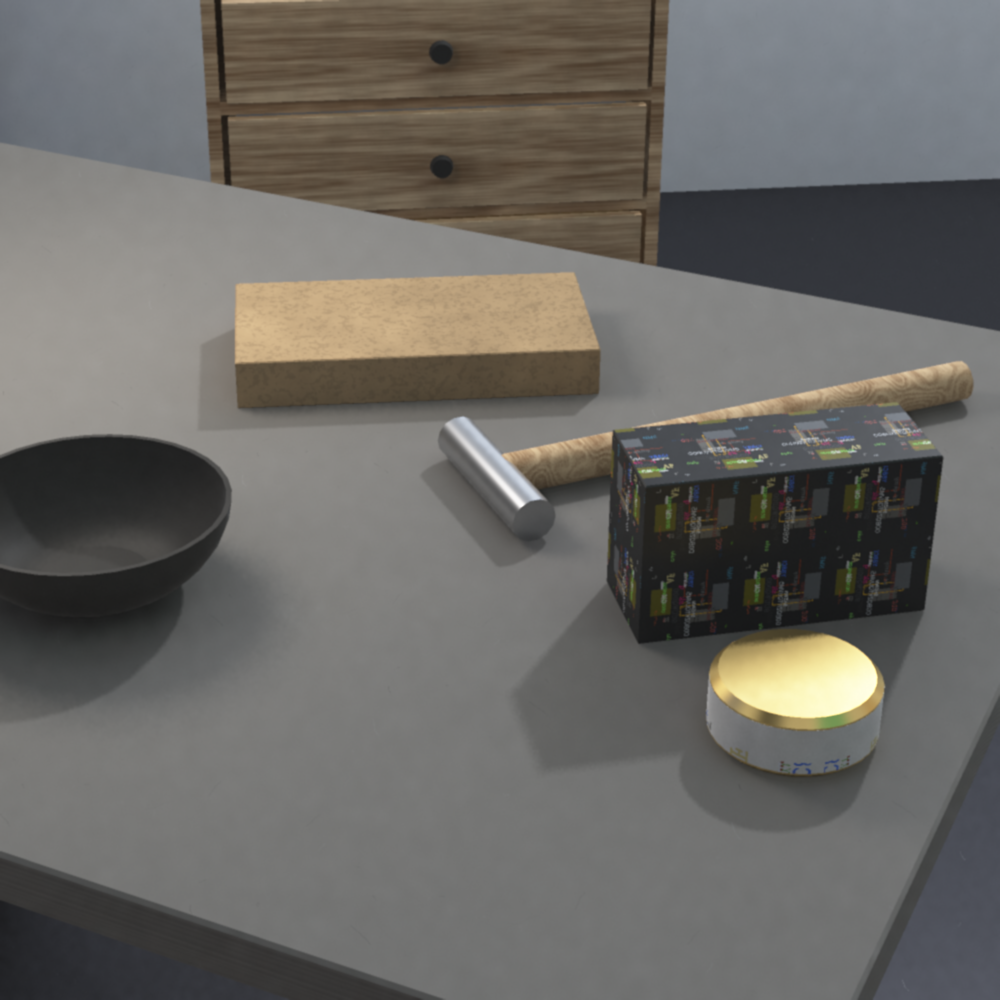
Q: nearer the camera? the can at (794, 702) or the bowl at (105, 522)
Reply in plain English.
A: It's the can.
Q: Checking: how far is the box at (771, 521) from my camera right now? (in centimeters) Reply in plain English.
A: Close to 112 cm.
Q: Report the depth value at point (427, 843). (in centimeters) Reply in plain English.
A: It's 99 cm away.
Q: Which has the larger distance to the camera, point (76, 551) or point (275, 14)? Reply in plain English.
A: point (275, 14)
